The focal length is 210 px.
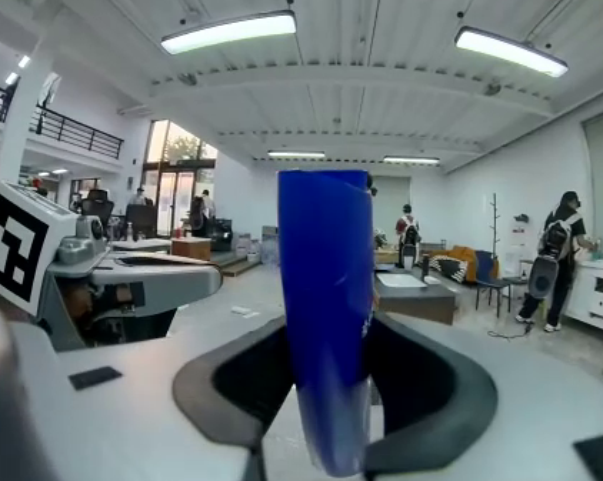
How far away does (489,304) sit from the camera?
2387mm

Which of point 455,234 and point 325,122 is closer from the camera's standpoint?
point 325,122

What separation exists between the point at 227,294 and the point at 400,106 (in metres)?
3.733

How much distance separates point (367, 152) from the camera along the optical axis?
13.549 feet

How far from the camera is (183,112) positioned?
2924mm

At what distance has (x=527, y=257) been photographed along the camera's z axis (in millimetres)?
2154

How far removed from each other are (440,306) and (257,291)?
2.847 m

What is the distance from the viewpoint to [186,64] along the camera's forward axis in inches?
74.50

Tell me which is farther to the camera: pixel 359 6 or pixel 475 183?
pixel 475 183

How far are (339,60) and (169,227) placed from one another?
617.9 centimetres

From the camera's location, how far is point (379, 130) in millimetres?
3343

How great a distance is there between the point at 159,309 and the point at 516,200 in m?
4.243

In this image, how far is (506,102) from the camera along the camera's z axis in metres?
1.467

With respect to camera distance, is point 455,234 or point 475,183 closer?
point 475,183

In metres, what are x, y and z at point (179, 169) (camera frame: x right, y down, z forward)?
(-3.601, -1.946, 5.800)

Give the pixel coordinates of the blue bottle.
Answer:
(327, 294)

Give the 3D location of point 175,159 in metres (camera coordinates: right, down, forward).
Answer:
(-3.797, -2.253, 5.793)

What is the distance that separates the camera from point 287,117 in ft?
10.512
